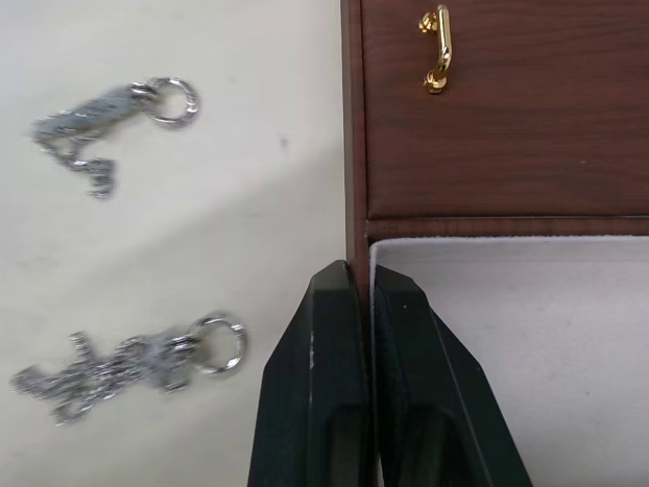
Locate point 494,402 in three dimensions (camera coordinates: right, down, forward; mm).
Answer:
(25, 24, 61)

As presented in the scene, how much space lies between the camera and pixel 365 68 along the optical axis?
9.2cm

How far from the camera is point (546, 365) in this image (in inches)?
4.04

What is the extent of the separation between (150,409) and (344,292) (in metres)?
0.096

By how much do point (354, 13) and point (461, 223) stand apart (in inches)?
2.16

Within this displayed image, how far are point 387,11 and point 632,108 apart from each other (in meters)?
0.061

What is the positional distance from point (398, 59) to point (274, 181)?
0.233 ft

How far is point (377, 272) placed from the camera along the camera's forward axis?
0.081 m

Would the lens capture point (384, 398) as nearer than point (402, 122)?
Yes

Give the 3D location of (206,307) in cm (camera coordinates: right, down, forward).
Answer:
(-4.1, 2.2, 14.1)

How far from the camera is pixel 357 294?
0.250 ft

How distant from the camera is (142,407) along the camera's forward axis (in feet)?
0.438

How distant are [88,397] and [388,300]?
11.5 centimetres

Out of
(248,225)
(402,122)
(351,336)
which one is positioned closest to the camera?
(351,336)

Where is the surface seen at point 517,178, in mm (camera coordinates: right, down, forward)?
(42, -14, 88)

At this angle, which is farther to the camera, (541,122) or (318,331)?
(541,122)

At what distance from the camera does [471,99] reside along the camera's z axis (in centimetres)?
9.2

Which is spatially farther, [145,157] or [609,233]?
[145,157]

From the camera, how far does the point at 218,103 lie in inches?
6.21

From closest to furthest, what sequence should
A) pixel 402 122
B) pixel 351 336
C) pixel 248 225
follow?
pixel 351 336 < pixel 402 122 < pixel 248 225

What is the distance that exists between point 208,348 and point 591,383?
0.368 feet

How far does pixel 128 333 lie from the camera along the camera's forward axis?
0.139 metres

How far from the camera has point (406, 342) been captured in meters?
0.067
